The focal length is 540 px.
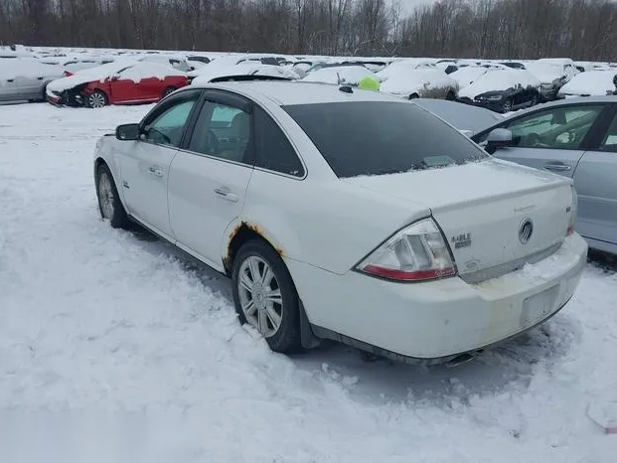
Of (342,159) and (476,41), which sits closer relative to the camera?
(342,159)

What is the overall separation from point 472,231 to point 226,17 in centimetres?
6268

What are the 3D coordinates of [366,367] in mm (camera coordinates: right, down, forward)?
(349, 822, 3299)

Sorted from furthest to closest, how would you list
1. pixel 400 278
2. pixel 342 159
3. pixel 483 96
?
1. pixel 483 96
2. pixel 342 159
3. pixel 400 278

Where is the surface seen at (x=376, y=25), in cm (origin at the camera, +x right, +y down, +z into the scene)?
(823, -2512, 6638)

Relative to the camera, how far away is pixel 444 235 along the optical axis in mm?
2610

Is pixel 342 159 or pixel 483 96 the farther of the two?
pixel 483 96

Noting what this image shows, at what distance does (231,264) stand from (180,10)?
6238 cm

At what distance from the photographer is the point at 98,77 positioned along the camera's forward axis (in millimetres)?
17088

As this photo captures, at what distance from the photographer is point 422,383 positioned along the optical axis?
315cm

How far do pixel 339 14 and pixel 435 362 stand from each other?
229 feet

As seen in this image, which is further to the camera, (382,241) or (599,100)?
(599,100)

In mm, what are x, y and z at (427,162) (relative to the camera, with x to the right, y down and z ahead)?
(737, -427, 3368)

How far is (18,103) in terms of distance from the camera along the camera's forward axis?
1837 cm

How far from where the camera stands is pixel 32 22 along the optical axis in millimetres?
55662

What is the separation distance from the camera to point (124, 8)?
57421mm

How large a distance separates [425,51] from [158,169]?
65.2 m

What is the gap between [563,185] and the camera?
3.27 m

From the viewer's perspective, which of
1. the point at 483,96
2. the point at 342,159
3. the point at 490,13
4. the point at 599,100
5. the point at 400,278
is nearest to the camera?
the point at 400,278

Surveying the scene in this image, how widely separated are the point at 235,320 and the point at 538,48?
212ft

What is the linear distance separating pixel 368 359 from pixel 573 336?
1.42m

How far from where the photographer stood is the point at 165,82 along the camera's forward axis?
18.4 m

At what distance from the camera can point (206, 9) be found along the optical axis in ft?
198
